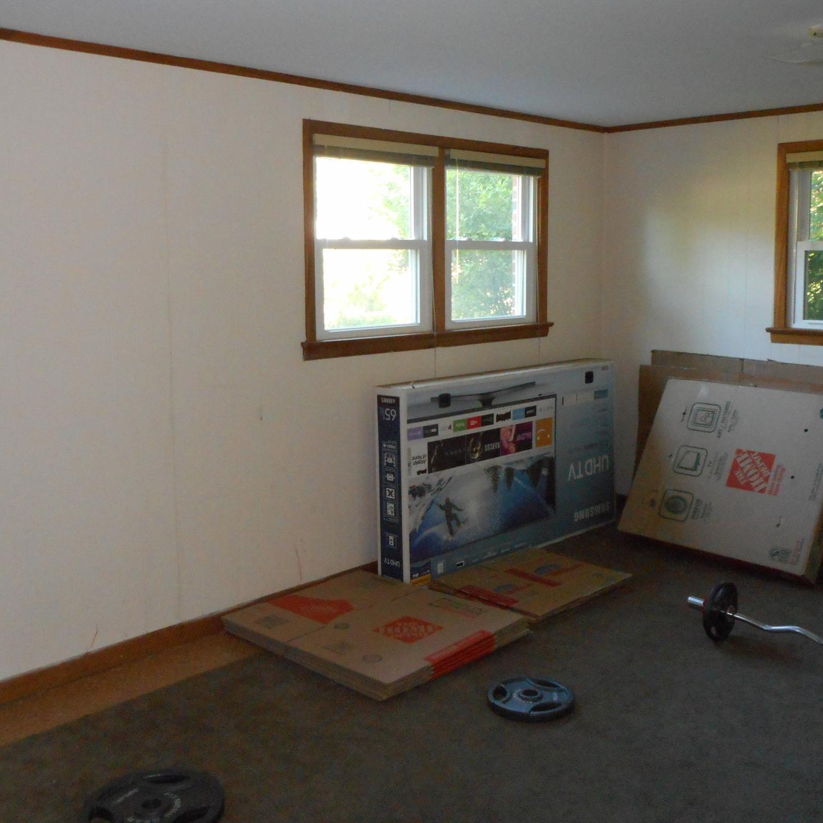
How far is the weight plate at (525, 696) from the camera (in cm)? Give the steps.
Opposite edges: (487, 694), (574, 705)
Real span ≈ 29.9 cm
Span in the image = √((574 - 487)² + (705 - 694)²) = 88 px
Focal length ≈ 920 px
Depth = focal length · real span / span in the image = 920 · 29.9 / 88 = 312.6 cm
